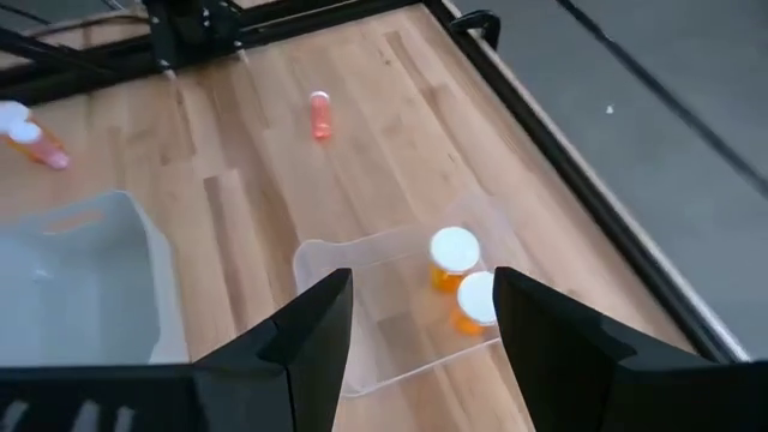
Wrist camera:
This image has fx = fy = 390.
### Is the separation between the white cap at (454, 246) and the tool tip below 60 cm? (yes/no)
yes

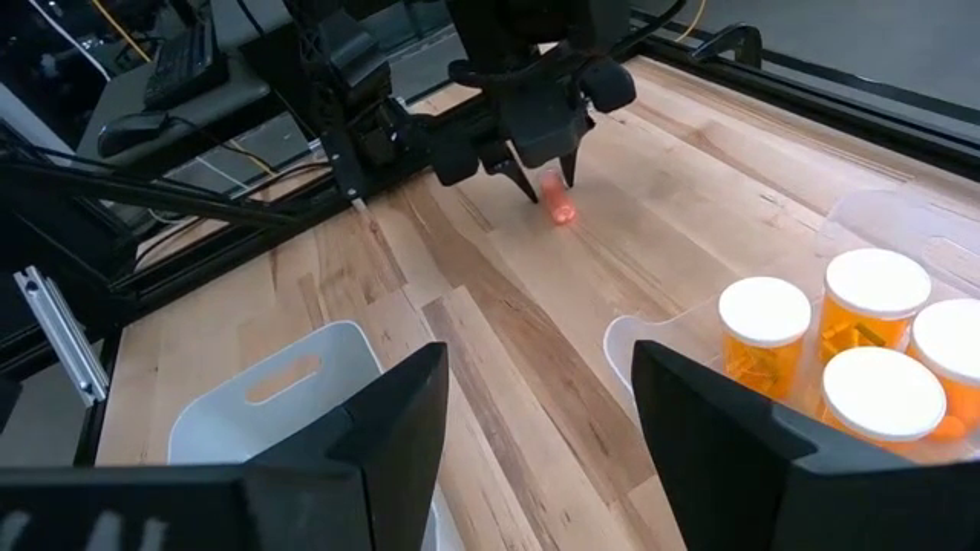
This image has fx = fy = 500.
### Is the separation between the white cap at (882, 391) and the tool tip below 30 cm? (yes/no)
yes

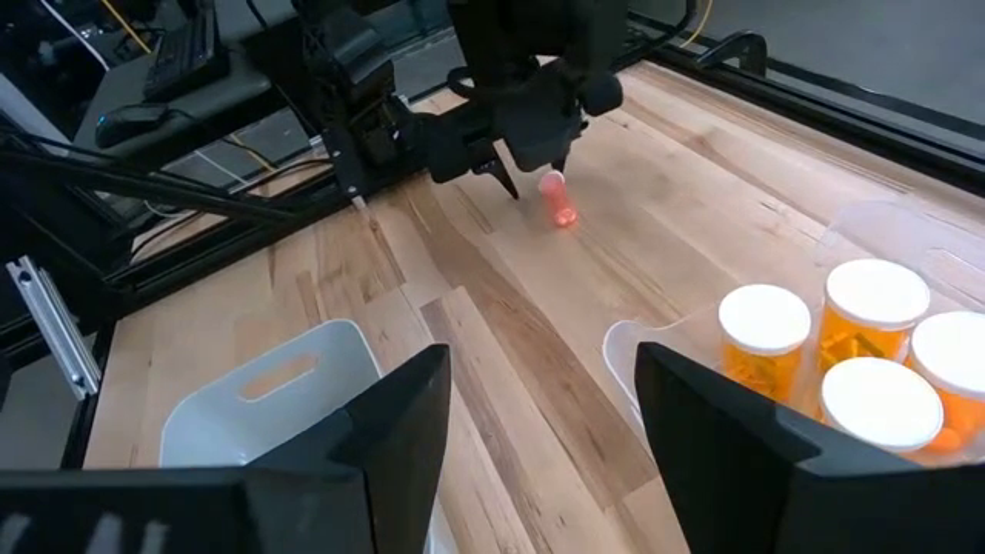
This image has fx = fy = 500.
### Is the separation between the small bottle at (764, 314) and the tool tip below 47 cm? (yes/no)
yes

